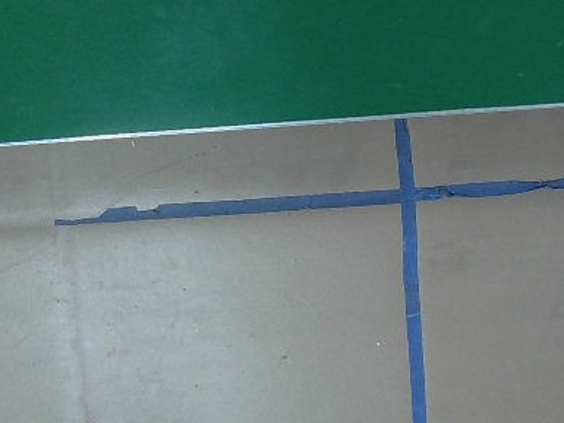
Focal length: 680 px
From this vantage point, how far off is point x=176, y=340 in cm? Reply in plain English.
Answer: Maybe 49.6 centimetres.
What depth would a depth sensor at the camera report for point x=195, y=315 in cm? Reply in plain English.
Answer: It's roughly 49.2 centimetres from the lens.
Where along the depth axis is point x=114, y=248, counting from the camera in cm? Reply in plain English.
Answer: It's 49.6 centimetres away.
Please report how much more distance separates the camera from point x=216, y=366 than from point x=154, y=27. Use cm. Reply in plain English.
Answer: 8.7 centimetres behind.
Work out how far point x=104, y=220 is from the camera's viewpoint. Use cm. Reply in plain English.
Answer: It's roughly 49.6 centimetres from the lens.
Where along the depth axis is point x=523, y=188, counting from the camera in cm? Reply in plain English.
Answer: Around 45.5 centimetres.
